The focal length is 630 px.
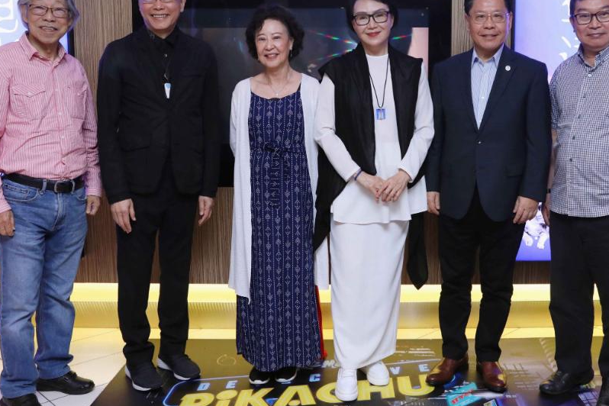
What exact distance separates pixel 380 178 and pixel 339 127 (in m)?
0.29

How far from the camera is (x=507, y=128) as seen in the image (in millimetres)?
2655

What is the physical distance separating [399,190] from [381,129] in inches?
11.2

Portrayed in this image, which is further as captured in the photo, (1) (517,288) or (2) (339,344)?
(1) (517,288)

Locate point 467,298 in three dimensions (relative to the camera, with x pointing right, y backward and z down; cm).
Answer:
(78, -297, 45)

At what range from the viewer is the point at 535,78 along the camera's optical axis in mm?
2635

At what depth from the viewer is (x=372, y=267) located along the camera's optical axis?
9.43 feet

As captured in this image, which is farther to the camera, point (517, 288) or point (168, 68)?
point (517, 288)

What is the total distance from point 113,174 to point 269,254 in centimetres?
79

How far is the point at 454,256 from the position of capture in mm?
2900

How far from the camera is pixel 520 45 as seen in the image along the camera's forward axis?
135 inches

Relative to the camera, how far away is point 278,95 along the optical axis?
2858mm

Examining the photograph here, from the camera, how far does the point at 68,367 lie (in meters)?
3.21

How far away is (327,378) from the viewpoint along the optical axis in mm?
3133

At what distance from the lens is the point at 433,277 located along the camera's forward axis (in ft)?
12.2

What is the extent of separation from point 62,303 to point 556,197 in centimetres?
232

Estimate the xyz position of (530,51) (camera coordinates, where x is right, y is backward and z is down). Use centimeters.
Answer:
(127, -342, -86)

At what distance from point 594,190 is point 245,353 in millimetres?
1777

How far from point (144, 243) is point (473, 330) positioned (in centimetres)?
195

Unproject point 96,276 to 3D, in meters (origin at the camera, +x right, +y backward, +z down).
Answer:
(-1.24, -3.96, 0.44)

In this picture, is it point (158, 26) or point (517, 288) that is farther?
point (517, 288)
